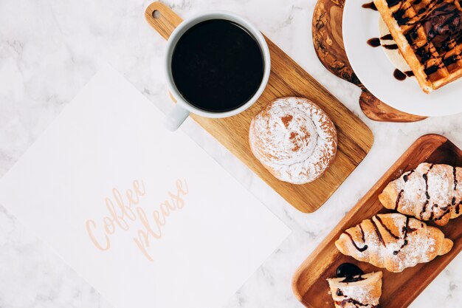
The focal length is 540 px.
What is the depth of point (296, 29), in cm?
49.9
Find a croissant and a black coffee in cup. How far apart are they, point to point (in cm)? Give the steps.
Croissant: at (392, 242), depth ≈ 48.4 cm
Black coffee in cup: at (217, 66), depth ≈ 44.7 cm
Gap in the image plane ≈ 21.8 cm
Depth gap = 48.4 - 44.7 = 3.7 cm
Distance = √(gap in the image plane² + depth gap²) = √(21.8² + 3.7²) = 22.1 cm
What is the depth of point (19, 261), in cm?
53.3
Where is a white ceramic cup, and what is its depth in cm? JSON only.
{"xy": [181, 103], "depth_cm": 43.0}
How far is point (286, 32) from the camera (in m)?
0.501
